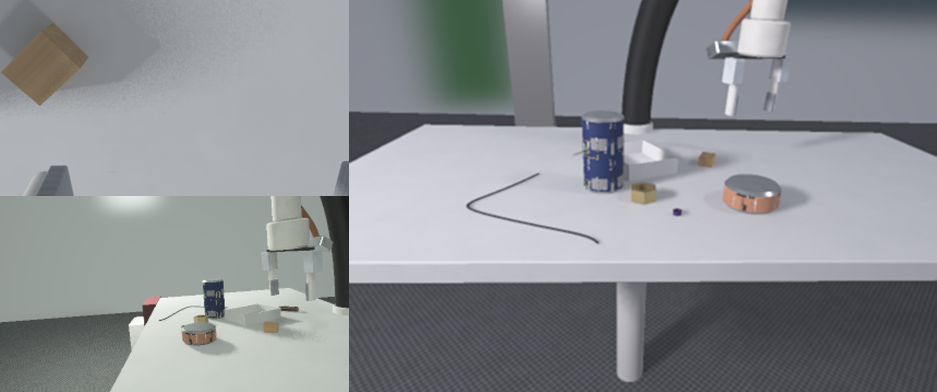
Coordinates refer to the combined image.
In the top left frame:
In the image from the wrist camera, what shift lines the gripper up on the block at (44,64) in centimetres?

8.1 cm to the left, then 1.4 cm up

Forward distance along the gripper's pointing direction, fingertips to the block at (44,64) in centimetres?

approx. 8.0 cm

